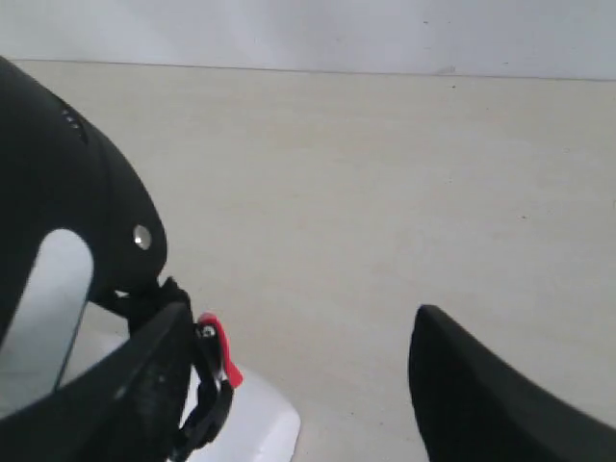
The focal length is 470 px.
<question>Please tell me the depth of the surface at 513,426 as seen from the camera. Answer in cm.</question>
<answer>6.9</answer>
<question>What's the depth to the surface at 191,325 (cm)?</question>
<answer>11.5</answer>
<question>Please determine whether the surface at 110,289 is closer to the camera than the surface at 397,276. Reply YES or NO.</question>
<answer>YES</answer>
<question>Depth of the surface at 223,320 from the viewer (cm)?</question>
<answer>45.9</answer>
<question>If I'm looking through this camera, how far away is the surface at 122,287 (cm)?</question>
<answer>17.6</answer>
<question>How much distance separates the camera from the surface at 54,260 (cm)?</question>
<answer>14.4</answer>
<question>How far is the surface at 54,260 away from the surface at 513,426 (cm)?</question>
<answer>13.0</answer>
